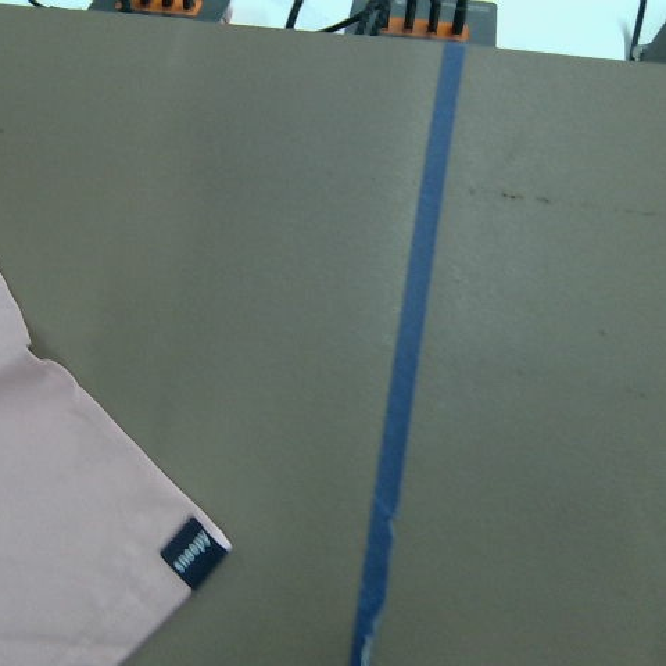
> Give me the width of the small black sleeve tag, please. [m] Round it.
0.02 m wide.
